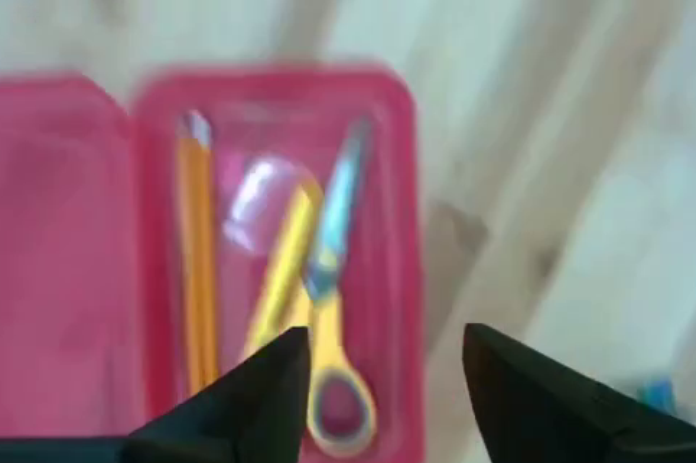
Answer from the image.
Operator: If a vertical line through the gripper splits the frame and I delete the piece holding the orange pencil at column 195, row 247, is it the right or left piece that gets deleted? Answer in JSON.
Robot: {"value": "left"}
Operator: Seen from the wrist camera, if the arm fetches the yellow marker at column 283, row 267 and brings it back to the gripper's starting point, is the trip back a move to the left? Answer in JSON.
Robot: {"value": "no"}
Operator: To bring the case at column 49, row 217 to the middle of the view, should the image content be dragged right or left? Answer in JSON.
Robot: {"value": "right"}
